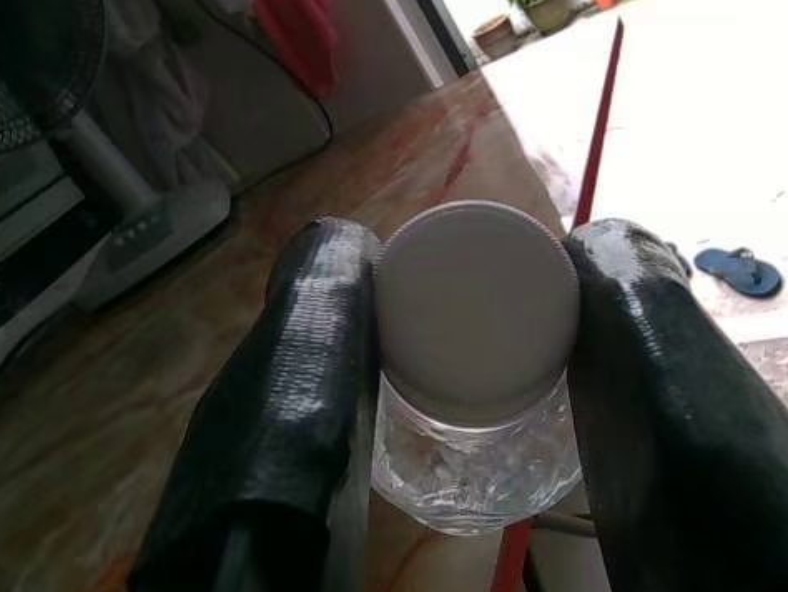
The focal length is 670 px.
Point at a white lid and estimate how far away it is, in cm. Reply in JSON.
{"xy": [477, 290], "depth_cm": 8.8}
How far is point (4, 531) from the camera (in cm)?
49.3
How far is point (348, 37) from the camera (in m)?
1.020
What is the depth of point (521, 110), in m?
0.669
